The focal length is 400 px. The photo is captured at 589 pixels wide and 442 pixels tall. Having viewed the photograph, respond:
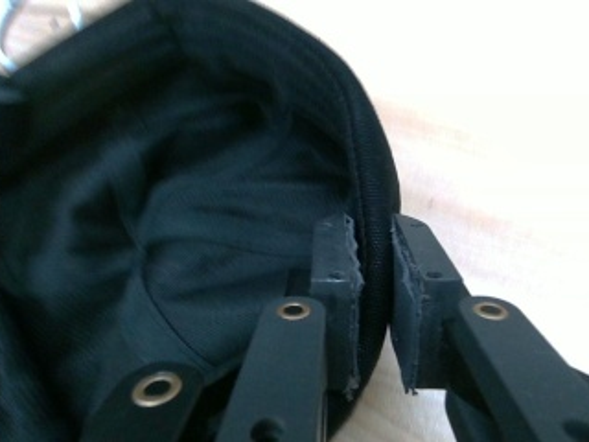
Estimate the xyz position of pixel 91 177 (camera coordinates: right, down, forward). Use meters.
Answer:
(-0.089, -0.019, 0.185)

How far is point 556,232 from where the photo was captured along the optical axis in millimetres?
147

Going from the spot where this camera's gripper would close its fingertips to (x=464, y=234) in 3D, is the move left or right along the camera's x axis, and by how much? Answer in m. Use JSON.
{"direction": "right", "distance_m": 0.049}

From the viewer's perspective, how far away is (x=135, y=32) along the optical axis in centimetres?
17.6

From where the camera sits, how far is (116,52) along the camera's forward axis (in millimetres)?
179

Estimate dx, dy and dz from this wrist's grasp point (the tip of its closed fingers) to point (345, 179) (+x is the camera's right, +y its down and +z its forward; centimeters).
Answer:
(0.2, -2.6, 5.6)

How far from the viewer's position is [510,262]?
145 mm

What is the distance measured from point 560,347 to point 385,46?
16.7 centimetres

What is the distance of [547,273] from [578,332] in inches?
0.89

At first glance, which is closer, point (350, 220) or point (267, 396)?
point (267, 396)

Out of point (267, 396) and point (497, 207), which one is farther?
point (497, 207)

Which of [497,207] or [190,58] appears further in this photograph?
[190,58]

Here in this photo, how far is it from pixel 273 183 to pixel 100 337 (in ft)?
0.296

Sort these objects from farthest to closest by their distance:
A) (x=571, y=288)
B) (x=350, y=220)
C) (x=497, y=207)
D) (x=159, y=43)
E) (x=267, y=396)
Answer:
(x=159, y=43) > (x=497, y=207) > (x=571, y=288) > (x=350, y=220) > (x=267, y=396)

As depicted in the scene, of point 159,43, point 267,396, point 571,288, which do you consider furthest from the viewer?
point 159,43

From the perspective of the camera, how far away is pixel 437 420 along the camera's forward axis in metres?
0.127

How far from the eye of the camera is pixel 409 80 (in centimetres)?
19.9

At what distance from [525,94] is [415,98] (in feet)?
0.171

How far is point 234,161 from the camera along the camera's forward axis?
0.184 metres

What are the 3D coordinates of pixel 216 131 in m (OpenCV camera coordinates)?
(-0.035, -0.041, 0.188)

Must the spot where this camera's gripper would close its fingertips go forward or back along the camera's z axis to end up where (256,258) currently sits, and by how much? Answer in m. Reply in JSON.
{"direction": "forward", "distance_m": 0.053}

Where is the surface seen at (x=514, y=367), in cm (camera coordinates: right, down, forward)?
(3.0, 2.0, 5.2)

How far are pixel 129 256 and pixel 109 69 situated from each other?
0.269 ft

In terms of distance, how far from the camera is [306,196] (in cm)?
17.1

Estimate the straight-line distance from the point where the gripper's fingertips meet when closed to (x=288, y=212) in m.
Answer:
0.064

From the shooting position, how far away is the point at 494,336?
5.9 centimetres

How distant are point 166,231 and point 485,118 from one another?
0.500 feet
